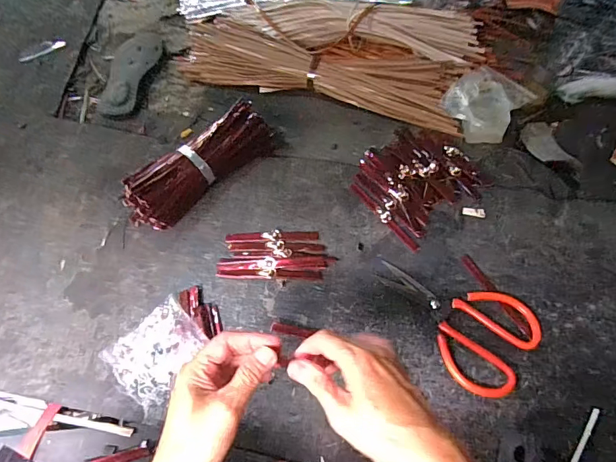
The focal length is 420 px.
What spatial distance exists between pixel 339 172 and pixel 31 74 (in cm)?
65.0

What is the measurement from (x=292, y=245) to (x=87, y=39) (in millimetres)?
676

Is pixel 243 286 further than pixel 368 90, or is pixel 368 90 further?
pixel 368 90

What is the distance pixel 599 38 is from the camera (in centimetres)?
73.0

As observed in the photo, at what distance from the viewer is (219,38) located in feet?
2.64

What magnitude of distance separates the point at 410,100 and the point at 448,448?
1.942 feet

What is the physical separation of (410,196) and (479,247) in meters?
0.12

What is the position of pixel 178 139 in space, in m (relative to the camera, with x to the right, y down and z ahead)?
(-0.230, -0.162, 0.744)

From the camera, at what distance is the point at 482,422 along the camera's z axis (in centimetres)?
51.0

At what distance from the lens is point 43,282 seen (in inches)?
24.11

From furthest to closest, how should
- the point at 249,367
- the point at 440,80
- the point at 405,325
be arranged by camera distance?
the point at 440,80, the point at 405,325, the point at 249,367

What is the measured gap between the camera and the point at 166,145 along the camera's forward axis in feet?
2.41

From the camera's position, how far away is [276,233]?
0.62 metres

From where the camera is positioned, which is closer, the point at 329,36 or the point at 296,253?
the point at 296,253

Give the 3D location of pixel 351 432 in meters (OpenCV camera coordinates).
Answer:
(0.035, 0.161, 0.335)

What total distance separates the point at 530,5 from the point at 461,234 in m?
0.57

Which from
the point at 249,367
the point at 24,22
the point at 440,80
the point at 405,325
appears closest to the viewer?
the point at 249,367

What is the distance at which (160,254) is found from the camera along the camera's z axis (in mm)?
634

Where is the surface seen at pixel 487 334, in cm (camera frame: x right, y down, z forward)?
(23.3, 13.4, 54.5)

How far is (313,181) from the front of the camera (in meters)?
0.66

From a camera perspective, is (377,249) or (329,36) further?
(329,36)

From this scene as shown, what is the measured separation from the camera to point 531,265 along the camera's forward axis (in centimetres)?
57.9

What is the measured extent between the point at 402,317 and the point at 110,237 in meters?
0.45
